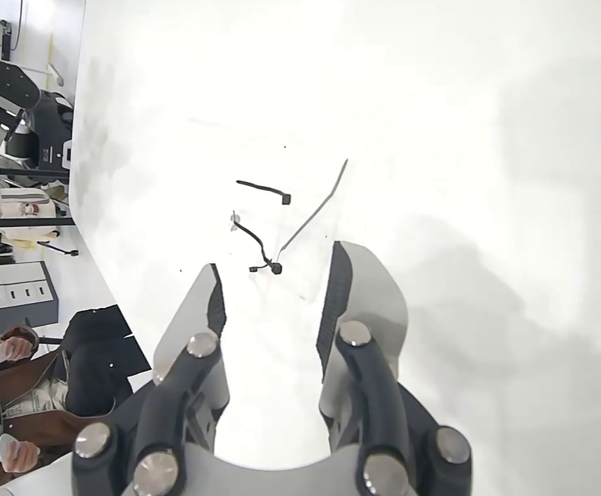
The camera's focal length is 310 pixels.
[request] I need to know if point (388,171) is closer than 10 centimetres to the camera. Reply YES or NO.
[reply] NO
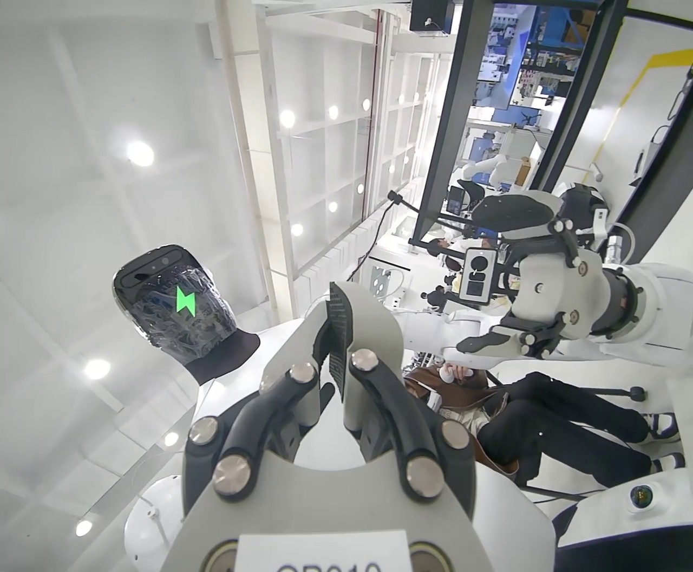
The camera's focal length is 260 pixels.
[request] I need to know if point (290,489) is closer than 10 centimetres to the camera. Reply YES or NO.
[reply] YES
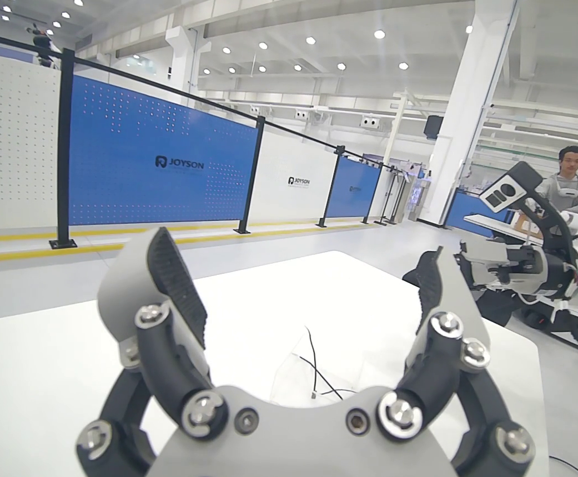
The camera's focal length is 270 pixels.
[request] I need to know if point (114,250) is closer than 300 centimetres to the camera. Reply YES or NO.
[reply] YES
